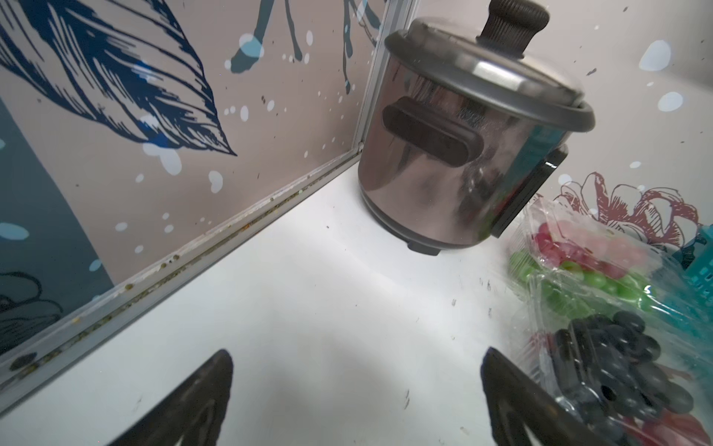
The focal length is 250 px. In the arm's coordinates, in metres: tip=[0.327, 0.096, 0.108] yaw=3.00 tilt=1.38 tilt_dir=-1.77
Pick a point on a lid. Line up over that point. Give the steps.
Lid: pixel (484, 67)
Going straight down, the gripper lands at: (312, 434)
Error right in the image: about 0.072 m
Error up in the image: about 0.161 m
Image right, in the arm's axes = (cos(yaw), sin(yaw)) = (cos(3.00), sin(3.00)) = (-0.990, 0.141)
Image up, in the arm's axes = (-sin(yaw), cos(yaw)) = (-0.141, -0.990)
Move = error right * image right + error up * image up = 0.072 * (-0.990, 0.141) + 0.161 * (-0.141, -0.990) = (-0.094, -0.149) m
Goal = tip + move = (0.327, 0.096) + (-0.094, -0.149) = (0.233, -0.053) m
Length of the move = sqrt((-0.094)^2 + (-0.149)^2) = 0.176 m
Lined up before the move (within 0.02 m)? 0.176 >= 0.02, so no
